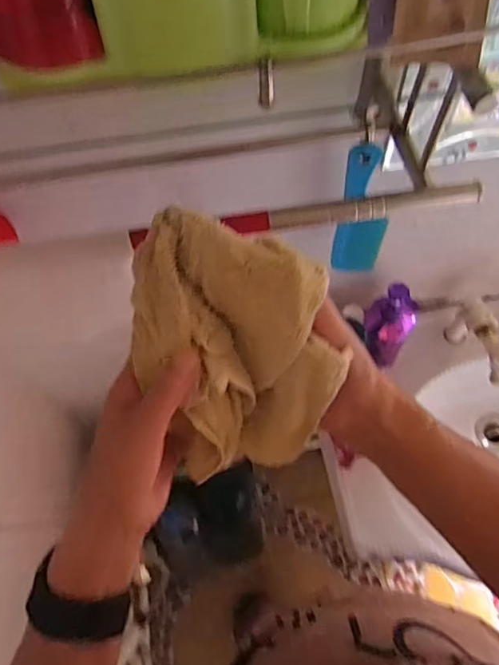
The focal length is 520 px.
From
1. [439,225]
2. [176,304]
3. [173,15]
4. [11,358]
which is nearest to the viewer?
[173,15]

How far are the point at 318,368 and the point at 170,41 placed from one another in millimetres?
211

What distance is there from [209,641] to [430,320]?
94.8 centimetres

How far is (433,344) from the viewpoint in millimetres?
890

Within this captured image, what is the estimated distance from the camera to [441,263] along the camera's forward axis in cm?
74.9

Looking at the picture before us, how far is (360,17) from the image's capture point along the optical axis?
0.994 ft

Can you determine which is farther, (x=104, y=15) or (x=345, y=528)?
(x=345, y=528)

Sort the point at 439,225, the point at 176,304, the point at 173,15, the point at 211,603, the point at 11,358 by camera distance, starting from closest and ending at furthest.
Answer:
the point at 173,15 → the point at 176,304 → the point at 439,225 → the point at 11,358 → the point at 211,603

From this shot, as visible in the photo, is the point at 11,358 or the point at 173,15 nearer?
the point at 173,15

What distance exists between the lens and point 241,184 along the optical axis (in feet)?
1.84

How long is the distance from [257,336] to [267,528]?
1.20m

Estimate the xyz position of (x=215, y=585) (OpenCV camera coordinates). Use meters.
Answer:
(-0.080, 0.594, 1.361)

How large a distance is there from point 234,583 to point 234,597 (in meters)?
0.03

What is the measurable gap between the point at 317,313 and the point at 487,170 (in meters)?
0.38

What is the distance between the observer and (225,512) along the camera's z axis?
44.04 inches

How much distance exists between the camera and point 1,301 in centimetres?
73.2

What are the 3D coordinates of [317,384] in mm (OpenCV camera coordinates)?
(42, 29, 328)

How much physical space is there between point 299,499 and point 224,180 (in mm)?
1042

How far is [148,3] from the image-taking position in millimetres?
258

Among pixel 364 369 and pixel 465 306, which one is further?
pixel 465 306

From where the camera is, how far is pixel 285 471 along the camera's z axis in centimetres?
142.6

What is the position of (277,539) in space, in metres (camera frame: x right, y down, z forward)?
(0.072, 0.510, 1.420)

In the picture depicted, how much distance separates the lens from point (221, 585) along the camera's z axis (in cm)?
136.2
